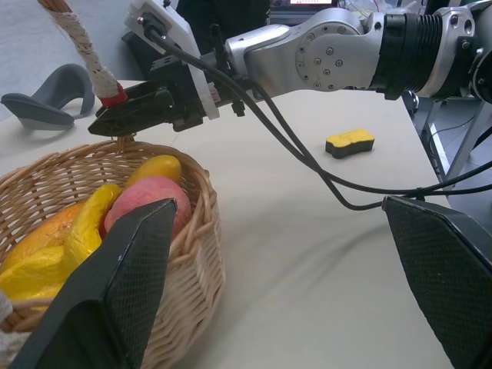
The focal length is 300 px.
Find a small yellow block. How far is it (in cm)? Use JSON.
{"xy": [350, 142], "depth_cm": 42.7}
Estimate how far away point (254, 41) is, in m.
0.24
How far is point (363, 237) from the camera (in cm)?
31.3
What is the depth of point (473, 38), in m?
0.22
